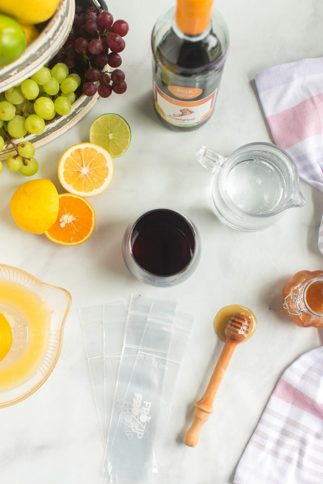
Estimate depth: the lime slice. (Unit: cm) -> Approximately 66.5 centimeters.
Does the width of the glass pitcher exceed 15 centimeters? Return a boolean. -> false
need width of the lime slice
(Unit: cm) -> Close to 5.1 centimeters.
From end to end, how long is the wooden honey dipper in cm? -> I'd say 16.4 centimeters.
